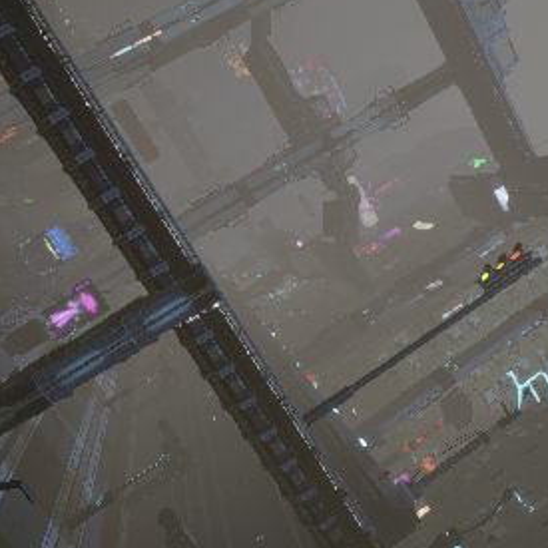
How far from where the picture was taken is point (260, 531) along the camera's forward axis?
3150cm

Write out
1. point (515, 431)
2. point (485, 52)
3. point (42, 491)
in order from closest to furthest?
point (42, 491), point (515, 431), point (485, 52)

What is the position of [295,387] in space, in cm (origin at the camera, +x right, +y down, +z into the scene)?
(182, 806, 4569)

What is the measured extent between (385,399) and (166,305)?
191 ft

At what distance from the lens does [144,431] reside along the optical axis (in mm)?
55165

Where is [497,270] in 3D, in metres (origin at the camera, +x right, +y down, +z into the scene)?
(8.19, -0.15, 22.36)

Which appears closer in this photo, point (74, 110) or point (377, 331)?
point (74, 110)

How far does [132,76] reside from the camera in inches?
2560

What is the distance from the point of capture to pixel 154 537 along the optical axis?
122 ft

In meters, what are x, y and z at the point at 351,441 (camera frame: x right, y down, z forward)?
(4.49, 9.25, 35.23)

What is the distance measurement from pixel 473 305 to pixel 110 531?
25535 mm

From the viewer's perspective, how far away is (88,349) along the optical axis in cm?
2050

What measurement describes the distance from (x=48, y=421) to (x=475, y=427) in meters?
55.1

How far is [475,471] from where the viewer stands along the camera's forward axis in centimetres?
4143

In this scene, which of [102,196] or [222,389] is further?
[222,389]

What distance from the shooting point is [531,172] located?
55.4 meters

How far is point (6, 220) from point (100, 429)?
2710 cm

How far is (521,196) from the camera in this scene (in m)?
58.0

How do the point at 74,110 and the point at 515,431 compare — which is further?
the point at 515,431

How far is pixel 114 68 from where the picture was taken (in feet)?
179

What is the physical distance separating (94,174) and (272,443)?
34.2ft

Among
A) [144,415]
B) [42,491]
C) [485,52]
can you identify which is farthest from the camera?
[144,415]

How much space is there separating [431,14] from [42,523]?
49583 mm
